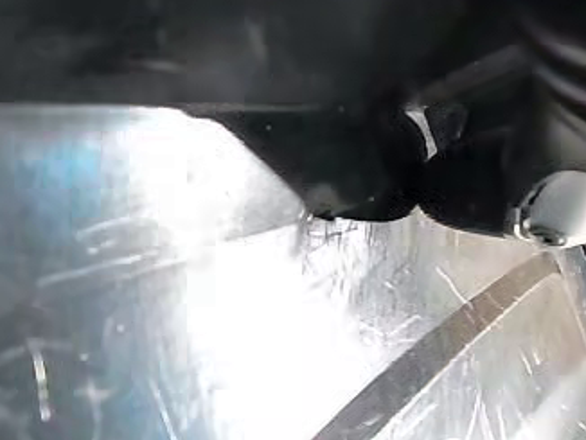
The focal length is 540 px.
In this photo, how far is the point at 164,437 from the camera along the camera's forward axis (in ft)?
0.20

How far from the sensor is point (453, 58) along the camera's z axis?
0.10 meters

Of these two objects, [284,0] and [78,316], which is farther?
[284,0]

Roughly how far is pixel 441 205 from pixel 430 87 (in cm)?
2.1

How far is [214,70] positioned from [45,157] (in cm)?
3.4

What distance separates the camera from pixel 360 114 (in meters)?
0.11

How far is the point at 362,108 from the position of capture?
0.11 m

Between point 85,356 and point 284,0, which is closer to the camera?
point 85,356

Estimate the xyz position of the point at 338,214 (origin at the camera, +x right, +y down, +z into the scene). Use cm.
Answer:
(0.8, -0.1, 10.3)

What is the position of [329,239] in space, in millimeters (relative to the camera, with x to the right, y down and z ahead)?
(6, 4, 97)

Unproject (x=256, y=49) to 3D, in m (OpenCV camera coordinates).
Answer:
(-0.006, -0.028, 0.089)

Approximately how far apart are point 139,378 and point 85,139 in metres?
0.03

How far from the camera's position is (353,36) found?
103 mm

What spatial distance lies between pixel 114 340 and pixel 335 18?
0.07 meters

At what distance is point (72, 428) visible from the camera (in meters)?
0.05

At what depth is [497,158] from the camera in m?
0.09

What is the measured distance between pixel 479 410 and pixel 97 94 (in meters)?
0.12

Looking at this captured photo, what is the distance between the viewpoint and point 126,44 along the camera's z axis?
0.06m

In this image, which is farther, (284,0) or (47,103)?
(284,0)

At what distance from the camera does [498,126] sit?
9.2cm

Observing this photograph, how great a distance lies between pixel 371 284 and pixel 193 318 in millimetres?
42
